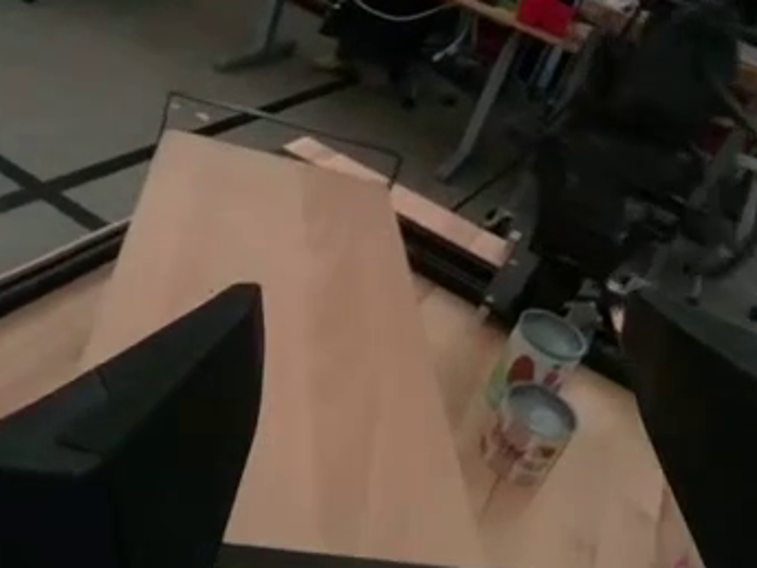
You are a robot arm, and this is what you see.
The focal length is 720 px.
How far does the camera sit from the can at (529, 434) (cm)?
Looks like 56.6 centimetres.
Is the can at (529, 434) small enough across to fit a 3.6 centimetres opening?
no
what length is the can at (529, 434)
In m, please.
0.082 metres or so.
